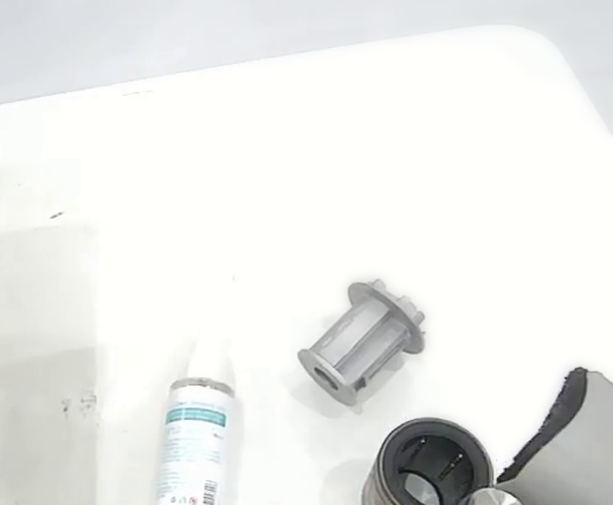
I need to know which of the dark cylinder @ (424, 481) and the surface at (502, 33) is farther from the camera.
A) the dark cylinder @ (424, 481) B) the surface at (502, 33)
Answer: B
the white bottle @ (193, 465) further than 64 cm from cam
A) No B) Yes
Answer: A
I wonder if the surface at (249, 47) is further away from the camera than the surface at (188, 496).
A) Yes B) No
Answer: A
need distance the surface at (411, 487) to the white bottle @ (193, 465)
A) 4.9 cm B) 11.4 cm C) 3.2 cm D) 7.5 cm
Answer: B
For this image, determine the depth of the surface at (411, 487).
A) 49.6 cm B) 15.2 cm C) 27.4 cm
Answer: C
